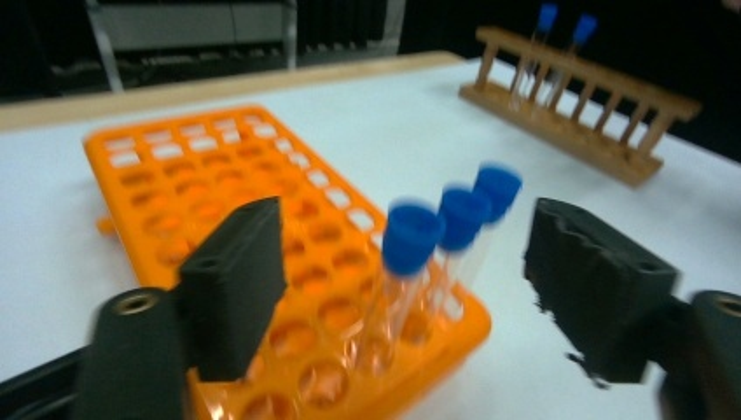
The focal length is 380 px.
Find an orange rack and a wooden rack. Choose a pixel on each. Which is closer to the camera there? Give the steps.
Orange rack: pixel (180, 168), depth ≈ 23.1 cm
Wooden rack: pixel (624, 158), depth ≈ 40.3 cm
Comparison: 23.1 < 40.3
Answer: orange rack
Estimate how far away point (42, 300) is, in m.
0.201
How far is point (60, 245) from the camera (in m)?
0.229
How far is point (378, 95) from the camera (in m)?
0.473
